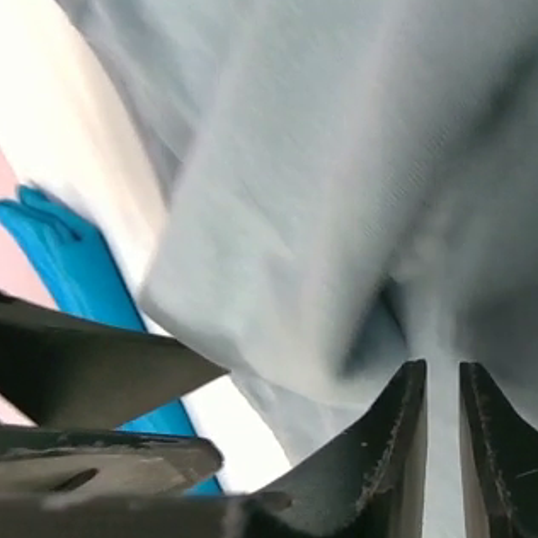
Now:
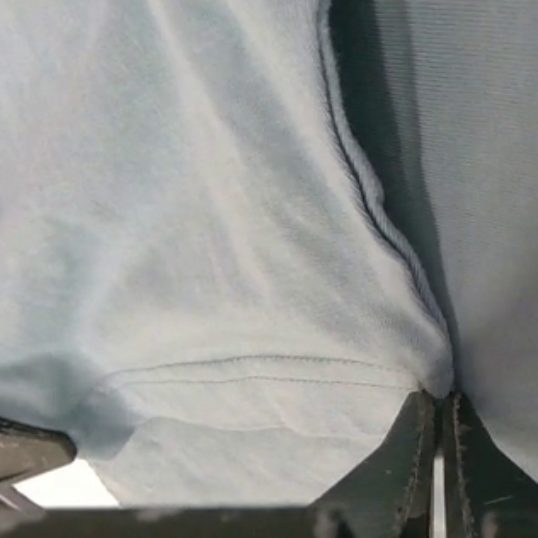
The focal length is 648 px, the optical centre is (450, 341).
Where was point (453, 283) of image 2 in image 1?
moved
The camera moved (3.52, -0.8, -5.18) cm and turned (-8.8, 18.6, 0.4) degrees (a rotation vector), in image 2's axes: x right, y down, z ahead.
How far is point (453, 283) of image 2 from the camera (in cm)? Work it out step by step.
Same point in image 1: it moved, so can't triangulate
Depth by eye ≈ 13.6 cm
